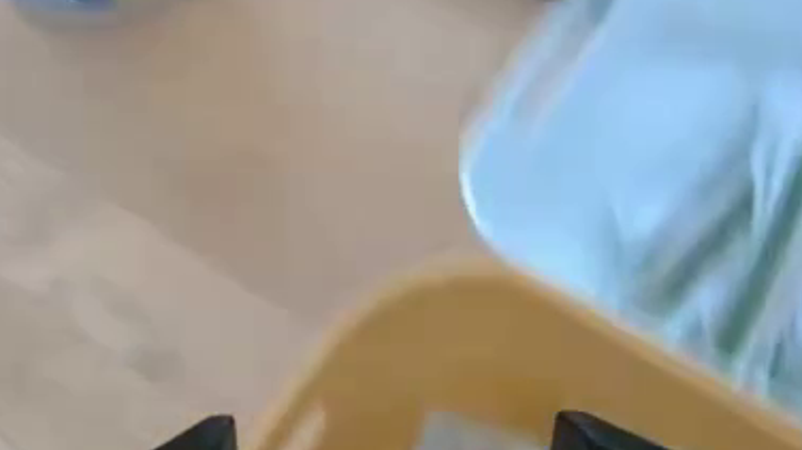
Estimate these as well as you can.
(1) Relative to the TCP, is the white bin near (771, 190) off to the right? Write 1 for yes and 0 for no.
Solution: 1
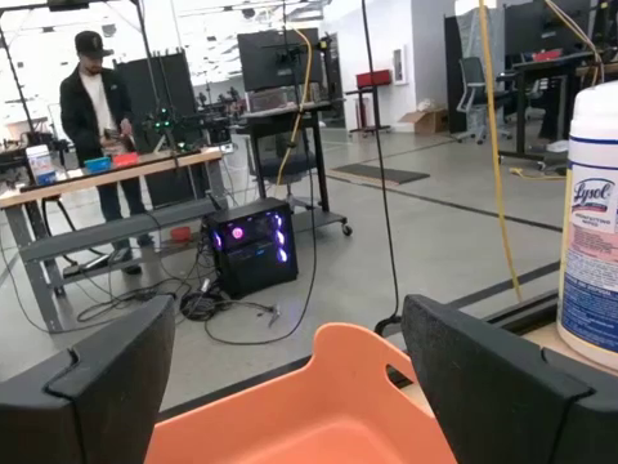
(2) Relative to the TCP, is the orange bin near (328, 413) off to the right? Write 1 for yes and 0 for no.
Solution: 1
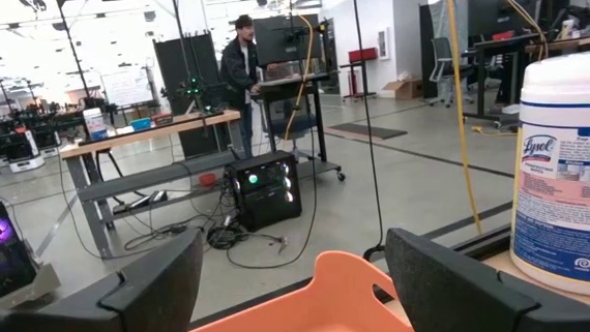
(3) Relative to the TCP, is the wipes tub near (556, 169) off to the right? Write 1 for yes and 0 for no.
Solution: 1
